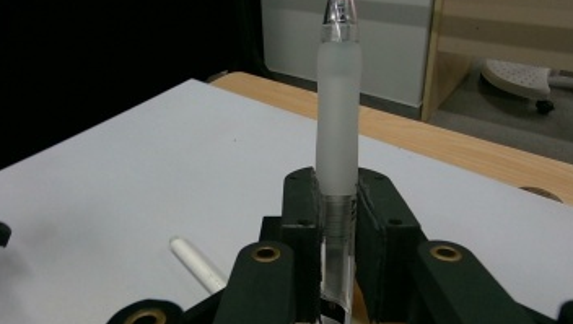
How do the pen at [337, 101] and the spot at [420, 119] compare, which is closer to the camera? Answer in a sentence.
In the depth comparison of the pen at [337, 101] and the spot at [420, 119], the closer one is the pen at [337, 101].

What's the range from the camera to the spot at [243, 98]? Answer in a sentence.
Measured from the camera, the spot at [243, 98] is 563 millimeters away.

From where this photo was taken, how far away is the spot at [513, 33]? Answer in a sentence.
From the lens, the spot at [513, 33] is about 1192 millimeters away.

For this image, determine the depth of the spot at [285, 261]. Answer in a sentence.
Measured from the camera, the spot at [285, 261] is 67 millimeters away.

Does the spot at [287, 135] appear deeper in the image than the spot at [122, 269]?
Yep.

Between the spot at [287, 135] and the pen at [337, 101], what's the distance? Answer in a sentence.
The estimated distance from the pen at [337, 101] to the spot at [287, 135] is 366 millimeters.

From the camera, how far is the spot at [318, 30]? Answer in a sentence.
The distance between the lens and the spot at [318, 30] is 1587 millimeters.

